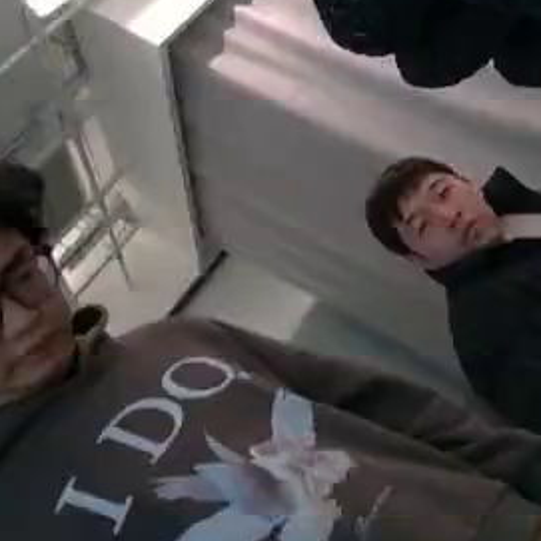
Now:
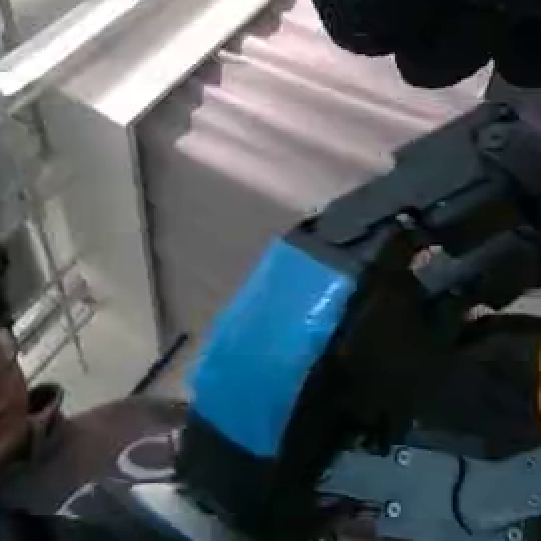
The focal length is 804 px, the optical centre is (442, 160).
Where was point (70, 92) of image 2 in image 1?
[104, 13]
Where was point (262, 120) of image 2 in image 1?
[294, 42]
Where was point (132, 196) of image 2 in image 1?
[168, 117]
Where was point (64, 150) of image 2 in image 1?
[100, 71]
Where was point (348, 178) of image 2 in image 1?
[384, 98]
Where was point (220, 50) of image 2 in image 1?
out of view
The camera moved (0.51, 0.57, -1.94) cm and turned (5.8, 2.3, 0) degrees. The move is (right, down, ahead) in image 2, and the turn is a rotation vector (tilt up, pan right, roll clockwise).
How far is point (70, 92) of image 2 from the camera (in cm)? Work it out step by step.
In image 1: (104, 13)
Lens distortion: small
Corrected for the turn = (104, 13) rotated by (-5.8, -2.3, 0) degrees = (70, 94)
Disparity in y = 94 − 92 = 2 px, too small to triangulate
Depth ≈ 329.1 cm
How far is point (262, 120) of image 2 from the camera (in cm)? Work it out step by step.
In image 1: (294, 42)
Lens distortion: small
Corrected for the turn = (294, 42) rotated by (-5.8, -2.3, 0) degrees = (262, 124)
Disparity in y = 124 − 120 = 4 px, too small to triangulate
Depth ≈ 360.5 cm
